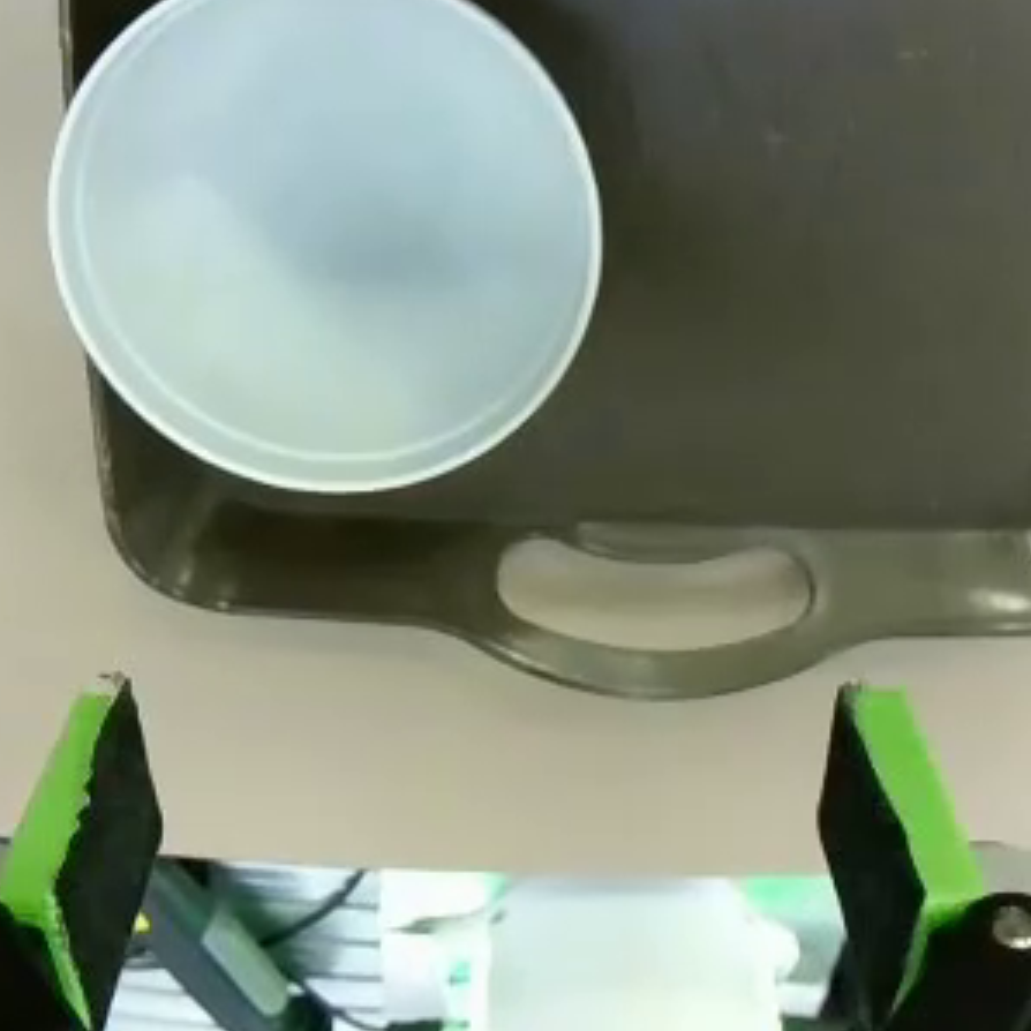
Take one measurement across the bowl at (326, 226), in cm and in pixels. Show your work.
True size ≈ 11.5 cm
Edges: (50, 226), (600, 226)
Size in the image = 600 - 50 = 550 px
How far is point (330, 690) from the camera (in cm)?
37.2
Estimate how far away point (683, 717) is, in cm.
37.3
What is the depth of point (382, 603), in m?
0.328
